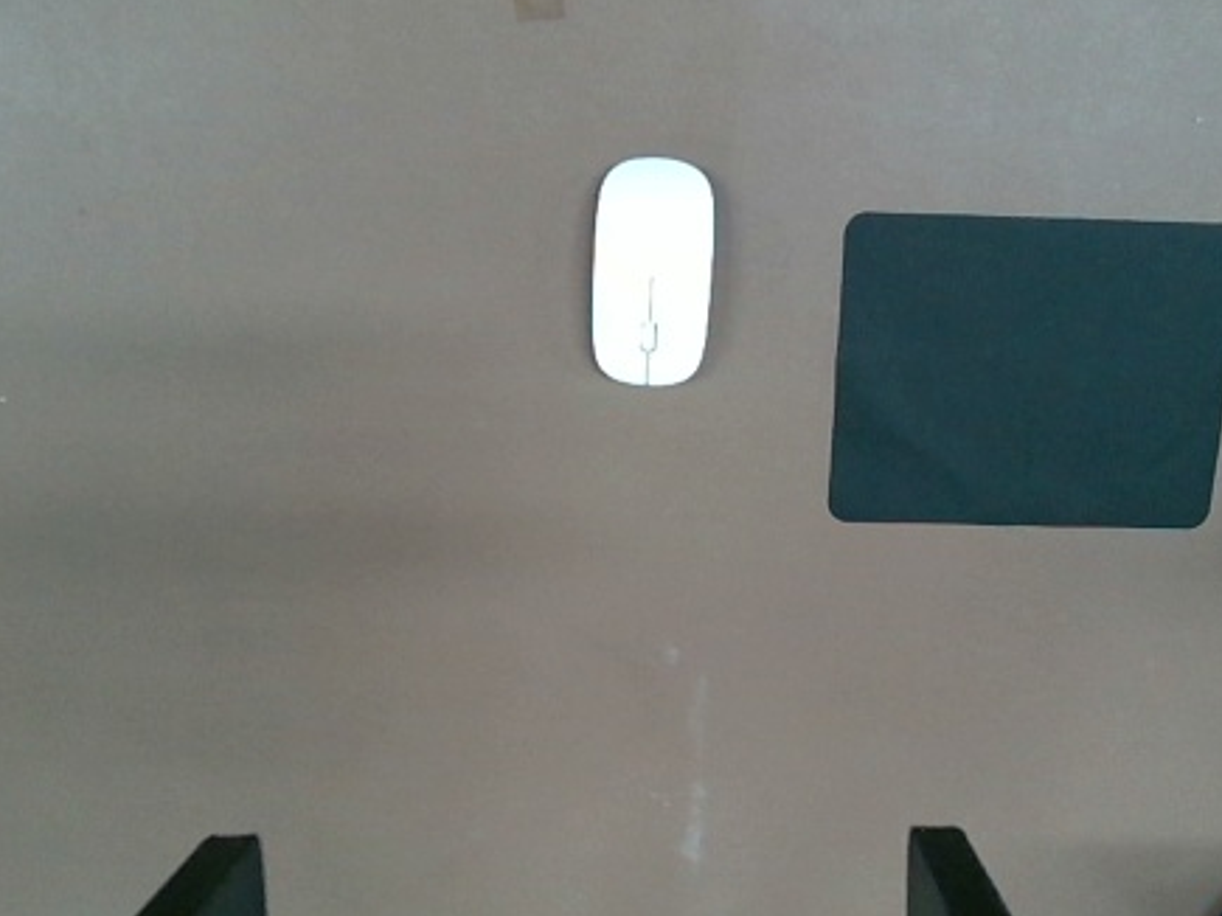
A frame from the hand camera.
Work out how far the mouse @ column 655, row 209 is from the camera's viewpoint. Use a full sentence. From where the picture was taken, the mouse @ column 655, row 209 is about 53.8 centimetres away.
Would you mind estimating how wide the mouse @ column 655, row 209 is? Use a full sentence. The physical width of the mouse @ column 655, row 209 comes out to 5.9 centimetres.
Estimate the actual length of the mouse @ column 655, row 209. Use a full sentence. The maximum extent of the mouse @ column 655, row 209 is roughly 11.3 centimetres.
